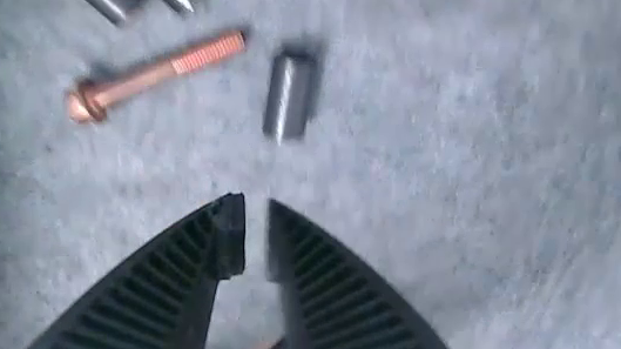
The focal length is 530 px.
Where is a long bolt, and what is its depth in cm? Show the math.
Pixel: (89, 101)
Edges: (67, 109), (241, 50)
Size in the image = sqrt((241 - 67)^2 + (109 - 50)^2) = 184 px
True size: about 7.2 cm
Distance = focal length * true size / size in the image = 530 * 7.2 / 184 = 20.7 cm
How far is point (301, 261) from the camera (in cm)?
10.7
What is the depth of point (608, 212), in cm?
23.9
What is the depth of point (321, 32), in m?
0.212
